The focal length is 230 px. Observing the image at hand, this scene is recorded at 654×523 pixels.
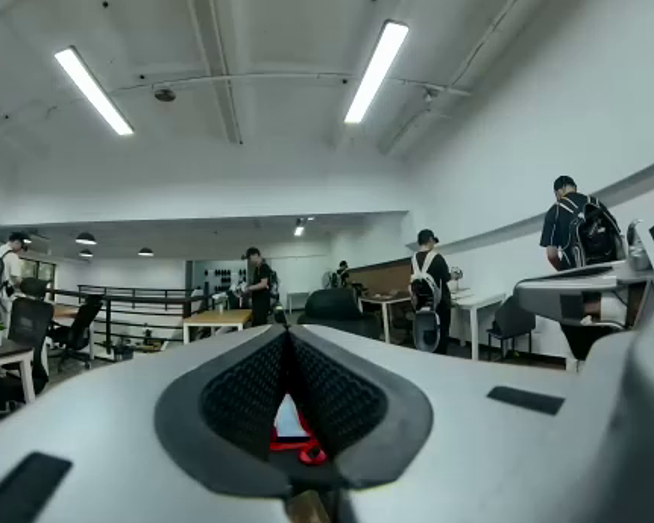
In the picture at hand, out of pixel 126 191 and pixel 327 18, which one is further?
pixel 126 191

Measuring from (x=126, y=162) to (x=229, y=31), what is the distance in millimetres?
2801

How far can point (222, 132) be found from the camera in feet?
9.65

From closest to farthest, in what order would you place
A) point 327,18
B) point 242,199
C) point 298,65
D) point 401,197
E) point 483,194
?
point 327,18
point 298,65
point 483,194
point 242,199
point 401,197

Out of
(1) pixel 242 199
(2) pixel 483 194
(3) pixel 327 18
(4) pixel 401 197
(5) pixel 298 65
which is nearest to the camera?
(3) pixel 327 18

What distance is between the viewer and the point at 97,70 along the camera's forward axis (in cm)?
123.7

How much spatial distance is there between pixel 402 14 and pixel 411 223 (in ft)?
9.39

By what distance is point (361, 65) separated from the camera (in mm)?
2009

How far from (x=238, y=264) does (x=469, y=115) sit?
16.283 feet

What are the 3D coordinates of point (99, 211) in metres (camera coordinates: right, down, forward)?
(-3.524, -0.615, 2.479)

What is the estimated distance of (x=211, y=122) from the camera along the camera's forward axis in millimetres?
2651

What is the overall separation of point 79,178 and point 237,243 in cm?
344.8

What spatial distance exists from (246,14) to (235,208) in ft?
7.88

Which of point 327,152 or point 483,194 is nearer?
point 483,194

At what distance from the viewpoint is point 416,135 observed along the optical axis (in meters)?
3.17

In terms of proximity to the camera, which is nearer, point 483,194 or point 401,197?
point 483,194

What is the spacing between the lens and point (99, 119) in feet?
6.36

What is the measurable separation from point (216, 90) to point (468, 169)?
3234 millimetres

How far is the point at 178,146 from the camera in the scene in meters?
2.84

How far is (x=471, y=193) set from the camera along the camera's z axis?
259.1 centimetres

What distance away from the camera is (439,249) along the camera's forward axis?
3.42 m

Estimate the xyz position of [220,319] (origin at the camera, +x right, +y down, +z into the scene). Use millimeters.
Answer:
(-1383, 815, 2880)

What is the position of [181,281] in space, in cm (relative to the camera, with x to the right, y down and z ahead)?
(-323.4, 56.1, 459.1)
